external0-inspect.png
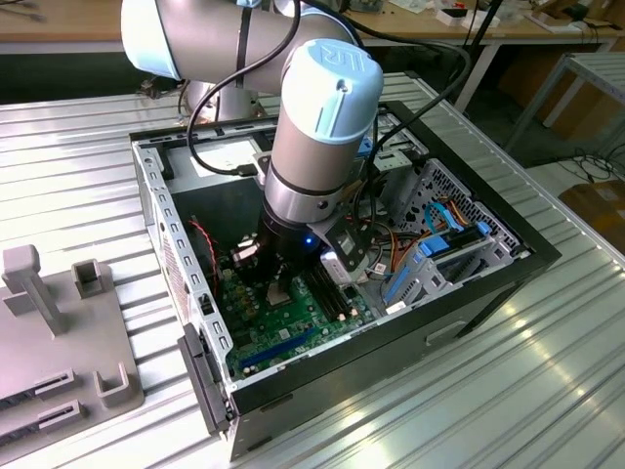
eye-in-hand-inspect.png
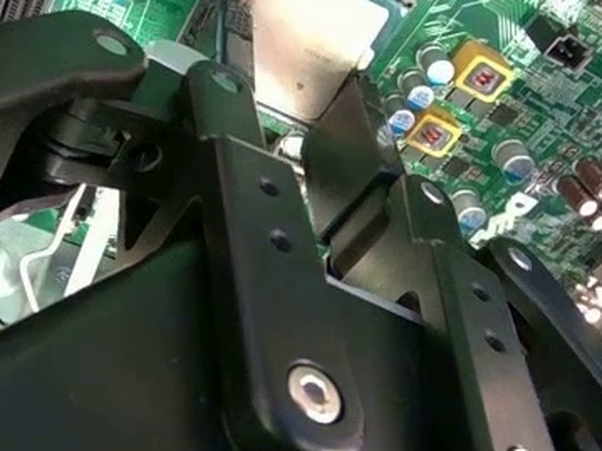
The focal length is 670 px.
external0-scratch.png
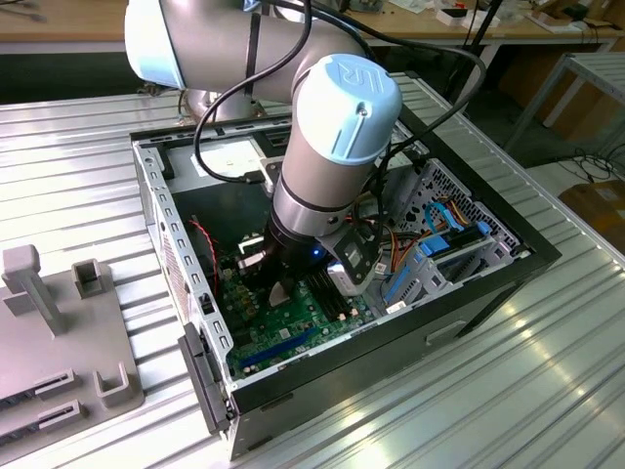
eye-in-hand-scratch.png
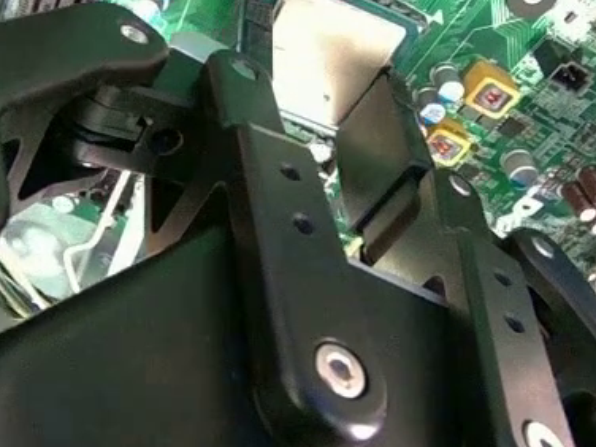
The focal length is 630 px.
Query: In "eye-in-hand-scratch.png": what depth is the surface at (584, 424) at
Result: 0.109 m.
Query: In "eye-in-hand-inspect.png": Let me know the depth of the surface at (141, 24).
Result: 0.149 m.
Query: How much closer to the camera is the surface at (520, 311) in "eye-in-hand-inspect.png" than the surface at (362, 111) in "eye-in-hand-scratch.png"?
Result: 0.035 m.
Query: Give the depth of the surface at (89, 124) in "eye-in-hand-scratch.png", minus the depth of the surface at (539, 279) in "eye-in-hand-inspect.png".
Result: -0.023 m.
